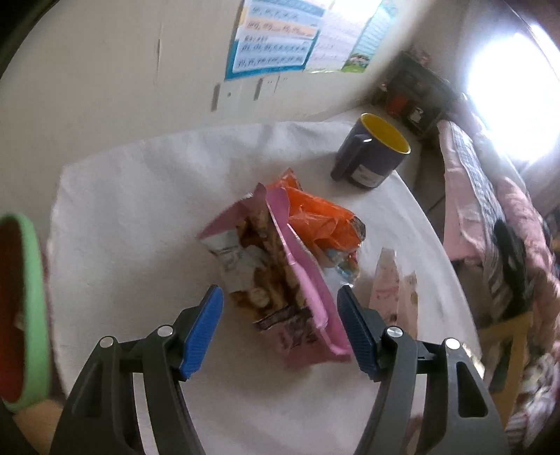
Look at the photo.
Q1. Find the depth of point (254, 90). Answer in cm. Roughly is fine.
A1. The camera is 57 cm from point (254, 90).

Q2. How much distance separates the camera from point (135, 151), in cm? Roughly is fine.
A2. It's about 21 cm away.

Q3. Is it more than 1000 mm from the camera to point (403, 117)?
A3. yes

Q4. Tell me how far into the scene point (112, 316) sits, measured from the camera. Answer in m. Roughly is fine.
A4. Estimated at 0.13 m.

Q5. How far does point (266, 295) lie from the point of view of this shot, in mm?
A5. It's 140 mm away.

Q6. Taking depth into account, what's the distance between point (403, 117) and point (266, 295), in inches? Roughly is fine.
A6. Estimated: 94 in.

